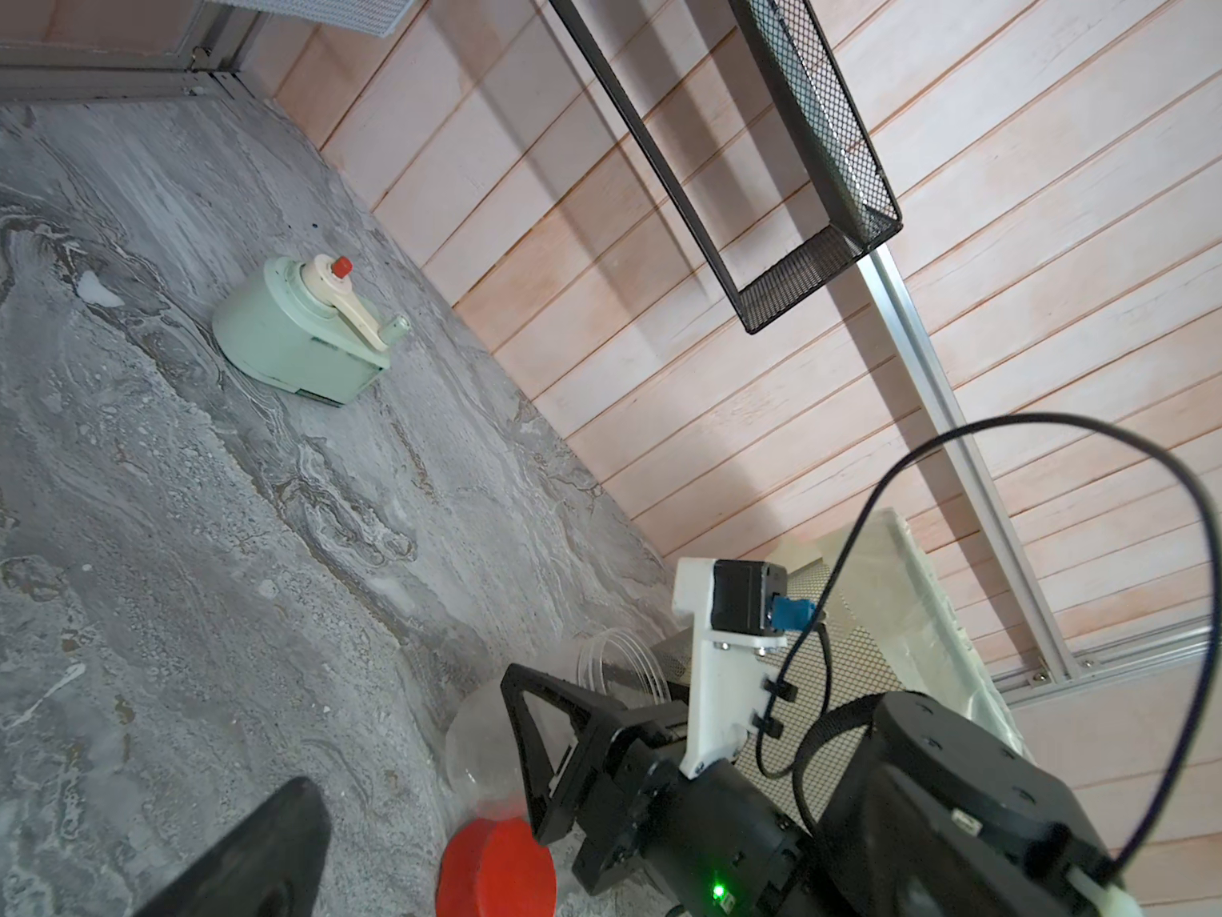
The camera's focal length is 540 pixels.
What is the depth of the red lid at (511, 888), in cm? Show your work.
Actual size ≈ 6.9 cm
Edges: (437, 888), (557, 888)
Size in pixels = 557 - 437 = 120 px
Depth = focal length · actual size / size in pixels = 540 · 6.9 / 120 = 31.1 cm
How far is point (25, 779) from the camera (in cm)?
19.5
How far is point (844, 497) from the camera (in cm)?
71.5
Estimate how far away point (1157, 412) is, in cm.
60.8
